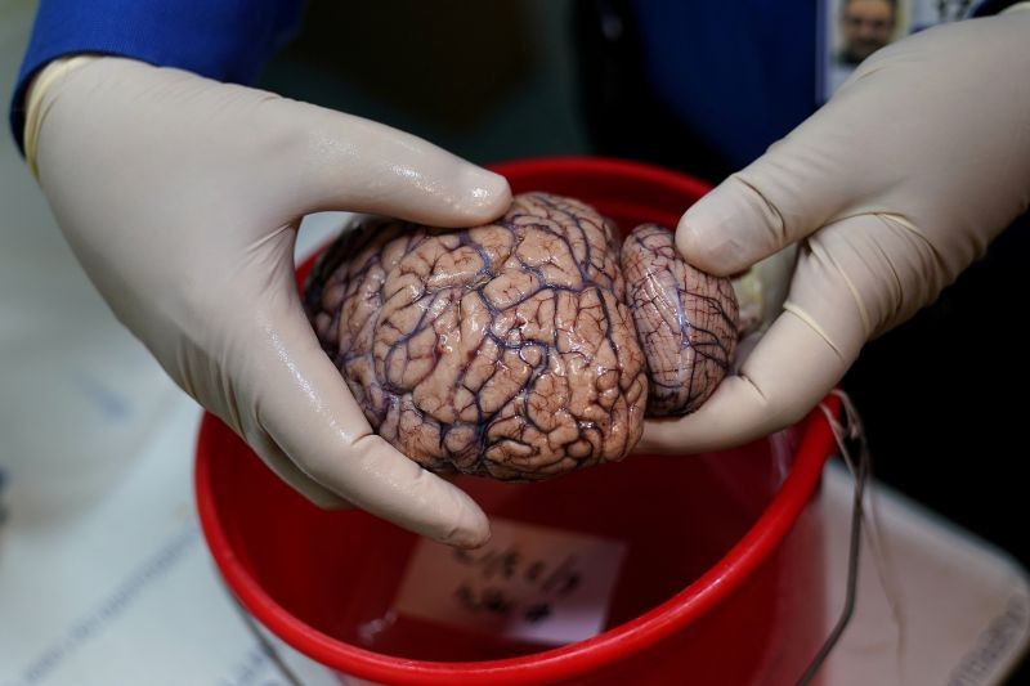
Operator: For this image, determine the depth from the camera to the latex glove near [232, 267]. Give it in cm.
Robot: about 42.4 cm
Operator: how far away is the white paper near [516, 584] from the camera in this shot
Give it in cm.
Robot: about 52.5 cm
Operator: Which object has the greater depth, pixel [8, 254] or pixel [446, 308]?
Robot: pixel [8, 254]
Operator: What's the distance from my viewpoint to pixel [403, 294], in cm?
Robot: about 41.8 cm
